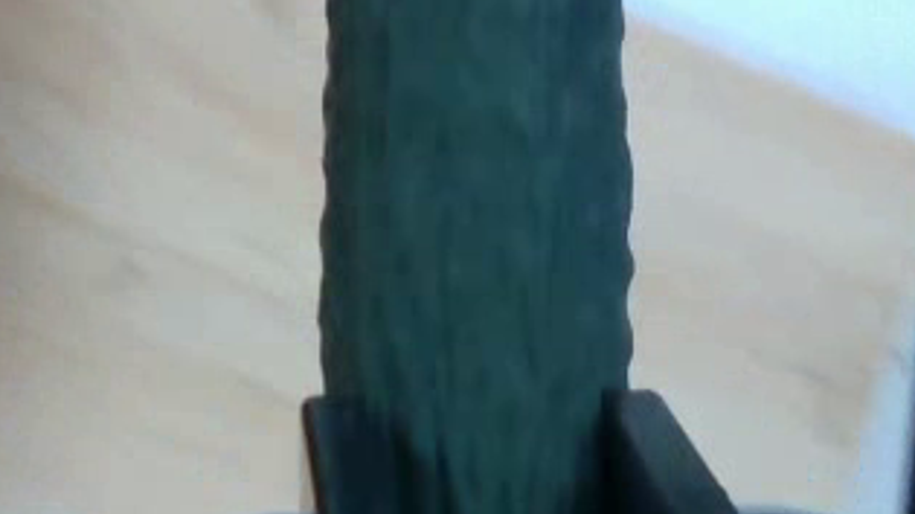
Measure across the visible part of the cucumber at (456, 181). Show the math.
Actual span ~ 3.5 cm
Endpoints: (326, 185), (631, 178)
Span in pixels = sqrt((631 - 326)**2 + (185 - 178)**2) = 305 px
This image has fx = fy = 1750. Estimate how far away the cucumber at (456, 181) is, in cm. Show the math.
Depth = focal length * actual span / span in pixels = 1750 * 3.5 / 305 = 20.1 cm
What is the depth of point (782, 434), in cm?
45.7
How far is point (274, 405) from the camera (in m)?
0.444
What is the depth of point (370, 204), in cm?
19.6
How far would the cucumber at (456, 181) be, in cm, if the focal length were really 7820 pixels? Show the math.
Depth = focal length * actual span / span in pixels = 7820 * 3.5 / 305 = 89.7 cm
